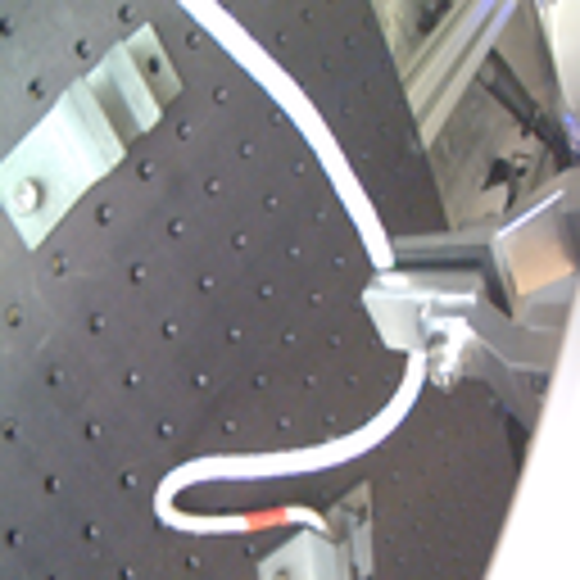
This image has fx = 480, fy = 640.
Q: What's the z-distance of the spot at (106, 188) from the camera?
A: 7.6 inches.
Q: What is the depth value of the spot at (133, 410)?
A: 8.0 inches.
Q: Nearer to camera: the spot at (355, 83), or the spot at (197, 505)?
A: The spot at (197, 505).
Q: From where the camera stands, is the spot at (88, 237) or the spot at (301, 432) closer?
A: The spot at (88, 237).
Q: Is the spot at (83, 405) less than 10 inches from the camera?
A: Yes.
